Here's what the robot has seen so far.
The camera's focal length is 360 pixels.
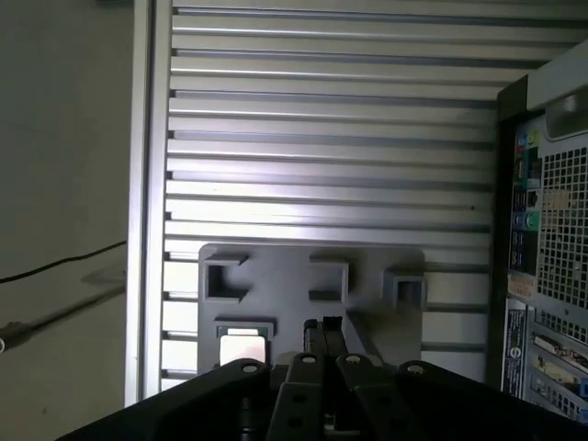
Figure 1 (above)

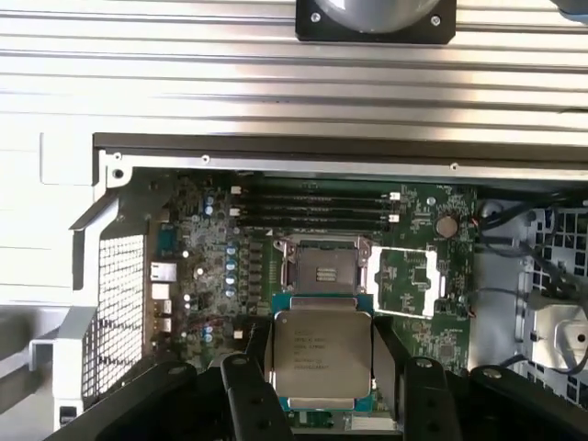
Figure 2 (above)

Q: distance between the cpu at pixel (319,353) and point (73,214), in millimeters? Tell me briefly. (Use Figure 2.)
Looks like 161 mm.
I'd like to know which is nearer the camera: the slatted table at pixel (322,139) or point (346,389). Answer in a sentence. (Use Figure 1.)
I'd say point (346,389).
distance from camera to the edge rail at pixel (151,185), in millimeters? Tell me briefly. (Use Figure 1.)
Somewhere near 357 mm.
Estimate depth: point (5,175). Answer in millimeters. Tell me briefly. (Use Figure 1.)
Somewhere near 1178 mm.
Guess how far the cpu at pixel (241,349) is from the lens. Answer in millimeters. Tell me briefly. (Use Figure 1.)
Roughly 338 mm.
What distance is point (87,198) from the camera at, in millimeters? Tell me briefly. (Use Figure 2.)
207 mm, roughly.
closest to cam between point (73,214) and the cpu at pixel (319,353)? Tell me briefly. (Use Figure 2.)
Should be the cpu at pixel (319,353).
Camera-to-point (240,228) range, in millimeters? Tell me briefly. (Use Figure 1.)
356 mm.
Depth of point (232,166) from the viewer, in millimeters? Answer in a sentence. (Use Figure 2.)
I'd say 203 mm.
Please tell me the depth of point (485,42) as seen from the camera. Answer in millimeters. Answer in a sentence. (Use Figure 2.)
It's roughly 364 mm from the lens.
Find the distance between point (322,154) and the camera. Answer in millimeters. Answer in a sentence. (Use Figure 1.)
The depth is 352 mm.
